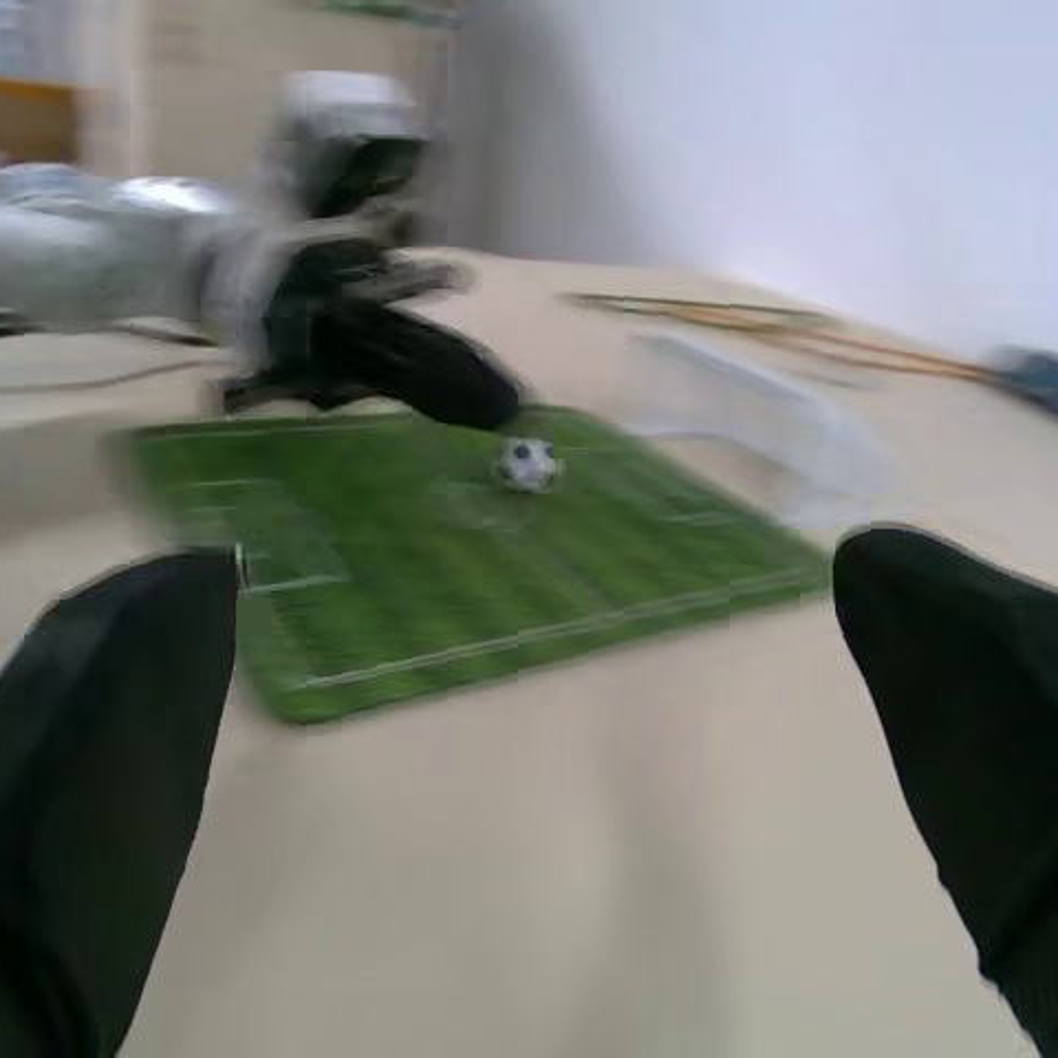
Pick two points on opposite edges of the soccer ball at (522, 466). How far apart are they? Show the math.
True size ≈ 2.8 cm
Endpoints: (497, 466), (560, 466)
Apparent size = 560 - 497 = 63 px
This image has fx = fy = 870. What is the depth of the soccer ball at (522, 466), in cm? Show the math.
Depth = focal length × true size / apparent size = 870 × 2.8 / 63 = 38.7 cm
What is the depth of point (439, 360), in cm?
32.8
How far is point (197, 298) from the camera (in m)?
0.346
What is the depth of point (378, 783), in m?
0.197
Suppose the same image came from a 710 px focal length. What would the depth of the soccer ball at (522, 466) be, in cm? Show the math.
Depth = focal length × true size / apparent size = 710 × 2.8 / 63 = 31.6 cm
